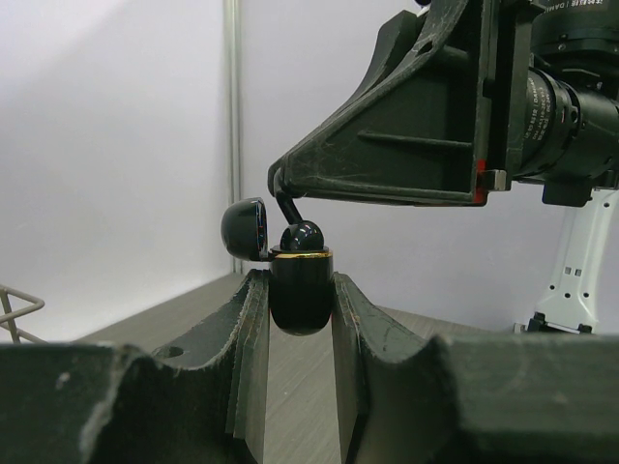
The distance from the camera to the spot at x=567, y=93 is 19 cm.
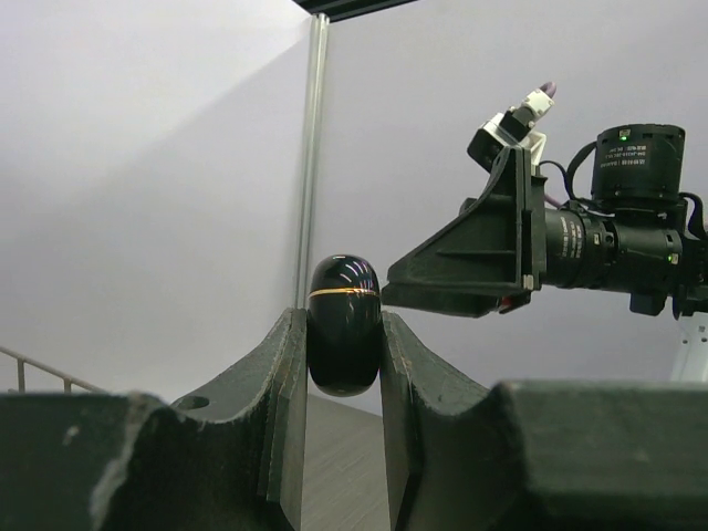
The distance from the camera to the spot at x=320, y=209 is 111 cm.
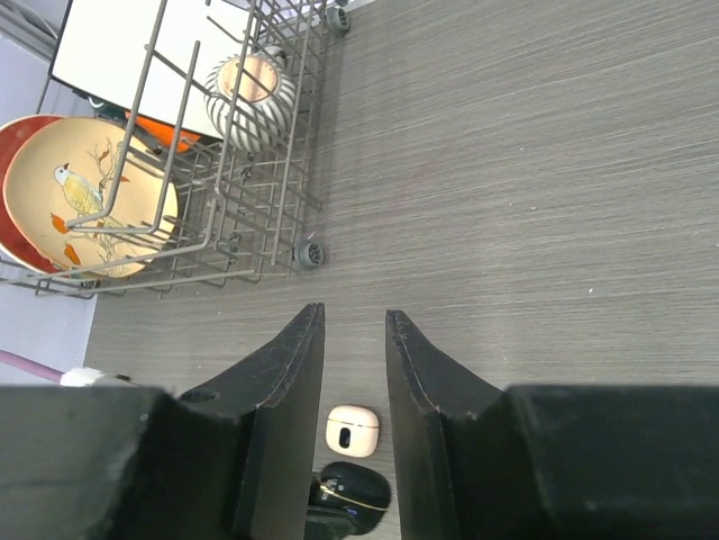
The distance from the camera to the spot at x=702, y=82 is 36 cm.
